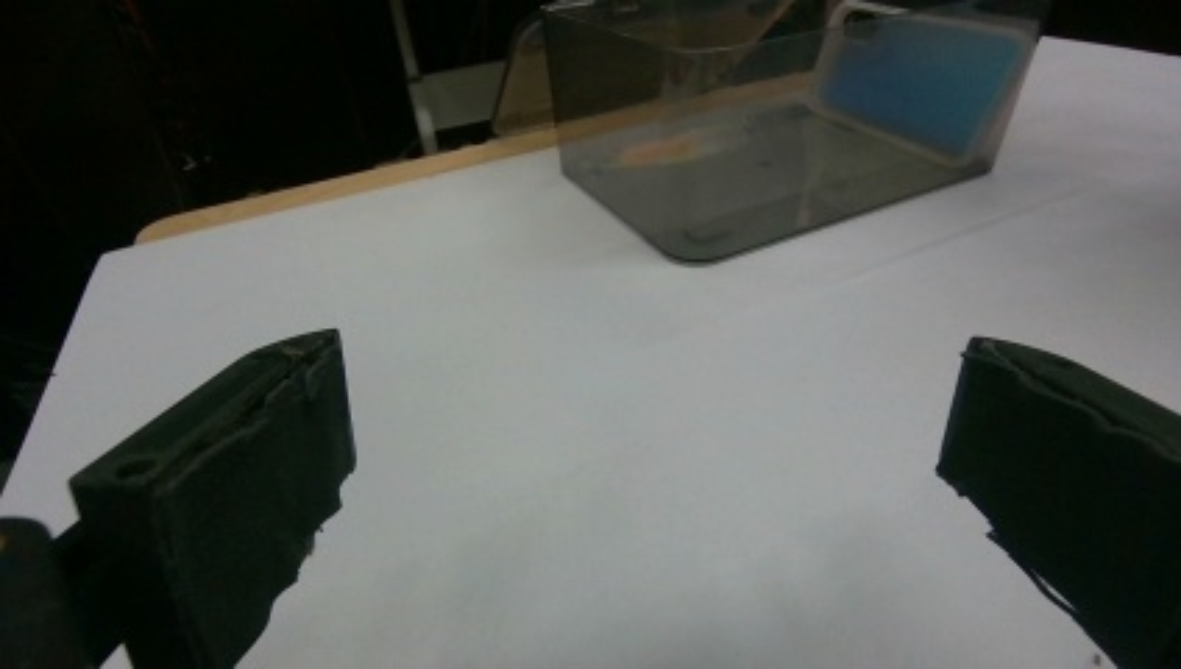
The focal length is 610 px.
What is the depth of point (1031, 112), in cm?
42.7
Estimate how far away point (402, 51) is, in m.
1.53
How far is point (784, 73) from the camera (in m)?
0.26
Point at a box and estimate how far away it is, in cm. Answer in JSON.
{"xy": [761, 118], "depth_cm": 26.2}
